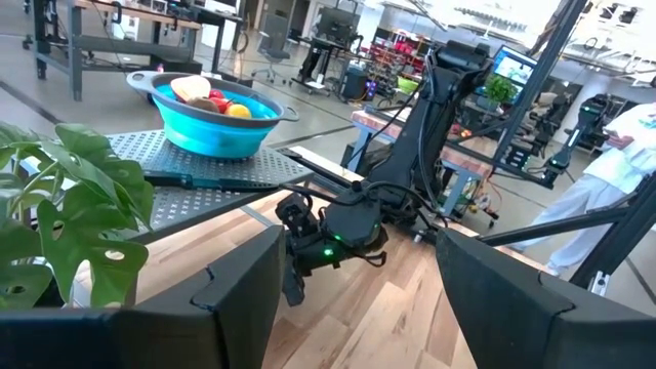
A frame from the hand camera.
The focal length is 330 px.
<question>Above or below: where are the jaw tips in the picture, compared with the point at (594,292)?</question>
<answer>The jaw tips appear above the point at (594,292) in the picture.</answer>
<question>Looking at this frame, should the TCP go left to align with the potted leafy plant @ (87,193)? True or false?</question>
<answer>True</answer>
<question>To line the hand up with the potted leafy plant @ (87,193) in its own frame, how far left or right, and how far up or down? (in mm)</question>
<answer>The gripper should go 182 millimetres left and 28 millimetres down.</answer>
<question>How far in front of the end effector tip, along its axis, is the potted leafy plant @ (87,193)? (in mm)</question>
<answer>Around 119 millimetres to go.</answer>
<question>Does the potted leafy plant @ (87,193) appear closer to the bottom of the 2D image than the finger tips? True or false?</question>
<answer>False.</answer>
